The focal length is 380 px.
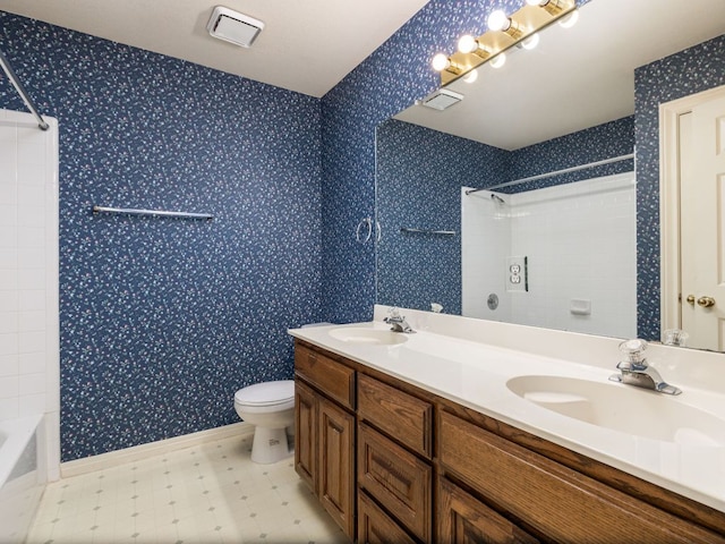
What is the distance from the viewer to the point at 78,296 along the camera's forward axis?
83.2 inches

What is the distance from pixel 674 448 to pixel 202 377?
2.44m

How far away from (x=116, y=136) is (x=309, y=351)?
5.61 feet

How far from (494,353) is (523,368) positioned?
0.78 feet

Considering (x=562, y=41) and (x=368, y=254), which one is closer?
(x=562, y=41)

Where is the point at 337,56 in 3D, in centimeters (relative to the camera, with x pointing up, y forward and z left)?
(133, 233, 16)

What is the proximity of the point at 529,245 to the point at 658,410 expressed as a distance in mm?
698

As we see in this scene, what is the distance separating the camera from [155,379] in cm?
233

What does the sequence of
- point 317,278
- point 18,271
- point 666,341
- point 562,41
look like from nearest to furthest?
point 666,341 → point 562,41 → point 18,271 → point 317,278

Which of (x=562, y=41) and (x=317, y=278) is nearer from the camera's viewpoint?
(x=562, y=41)

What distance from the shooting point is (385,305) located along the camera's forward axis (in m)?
2.24

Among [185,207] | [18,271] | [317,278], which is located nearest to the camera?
[18,271]

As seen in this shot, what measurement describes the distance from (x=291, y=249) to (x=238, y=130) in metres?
0.88

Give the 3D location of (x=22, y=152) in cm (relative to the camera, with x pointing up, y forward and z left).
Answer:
(63, 198, 178)

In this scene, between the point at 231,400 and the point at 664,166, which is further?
the point at 231,400

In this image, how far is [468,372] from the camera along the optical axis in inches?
45.9

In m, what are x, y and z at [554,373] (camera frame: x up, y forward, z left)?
(-0.31, 1.16, -0.59)

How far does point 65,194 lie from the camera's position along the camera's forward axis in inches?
81.9

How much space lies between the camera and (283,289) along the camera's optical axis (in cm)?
275

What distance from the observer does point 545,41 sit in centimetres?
139

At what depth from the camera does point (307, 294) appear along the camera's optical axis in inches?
112

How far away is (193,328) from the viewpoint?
7.98ft

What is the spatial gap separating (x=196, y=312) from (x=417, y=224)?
152 centimetres
